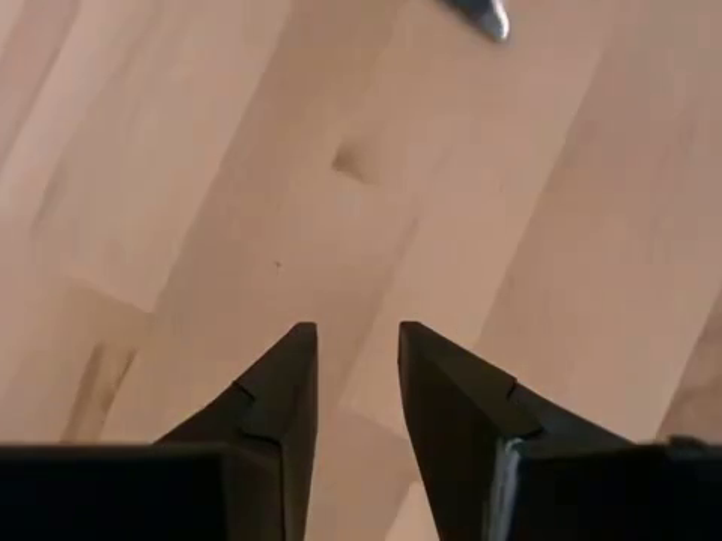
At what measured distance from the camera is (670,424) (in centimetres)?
23.8

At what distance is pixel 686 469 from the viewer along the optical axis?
0.123 ft

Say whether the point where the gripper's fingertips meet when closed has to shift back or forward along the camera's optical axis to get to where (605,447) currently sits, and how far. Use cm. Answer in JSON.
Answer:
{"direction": "back", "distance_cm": 4.9}

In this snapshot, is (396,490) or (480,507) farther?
(396,490)

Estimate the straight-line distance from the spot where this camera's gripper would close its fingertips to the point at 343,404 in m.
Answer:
0.124

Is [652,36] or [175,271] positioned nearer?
[175,271]

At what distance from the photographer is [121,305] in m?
0.218

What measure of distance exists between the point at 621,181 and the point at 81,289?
0.258 metres

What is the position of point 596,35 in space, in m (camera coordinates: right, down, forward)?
(0.110, -0.111, 0.241)

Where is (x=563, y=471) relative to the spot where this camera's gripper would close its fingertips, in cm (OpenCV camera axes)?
(2.1, 0.2, -5.8)

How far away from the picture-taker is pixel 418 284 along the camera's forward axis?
0.230 metres

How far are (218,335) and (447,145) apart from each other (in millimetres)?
139

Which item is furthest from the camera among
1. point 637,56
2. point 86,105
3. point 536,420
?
point 637,56

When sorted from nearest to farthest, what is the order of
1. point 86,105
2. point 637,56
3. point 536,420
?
point 536,420, point 86,105, point 637,56

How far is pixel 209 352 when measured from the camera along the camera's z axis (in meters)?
0.221

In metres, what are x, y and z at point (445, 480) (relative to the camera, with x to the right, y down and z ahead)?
(0.014, 0.034, 0.081)

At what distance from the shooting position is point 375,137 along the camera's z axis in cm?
23.0

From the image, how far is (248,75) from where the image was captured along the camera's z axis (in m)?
0.226

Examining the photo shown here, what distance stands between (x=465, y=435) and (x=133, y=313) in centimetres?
19.0

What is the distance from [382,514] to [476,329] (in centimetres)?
9.5

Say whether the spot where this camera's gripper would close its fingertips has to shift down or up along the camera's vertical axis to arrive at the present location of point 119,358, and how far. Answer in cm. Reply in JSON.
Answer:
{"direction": "down", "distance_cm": 2.3}

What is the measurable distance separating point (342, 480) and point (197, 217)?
0.139 meters

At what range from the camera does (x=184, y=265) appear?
8.69 inches

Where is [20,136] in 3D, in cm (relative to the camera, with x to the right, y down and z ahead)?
(-16.3, -6.4, 21.6)

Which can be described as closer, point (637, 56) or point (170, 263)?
point (170, 263)

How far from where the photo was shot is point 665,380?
238mm

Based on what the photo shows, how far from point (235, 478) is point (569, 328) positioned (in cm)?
22.5
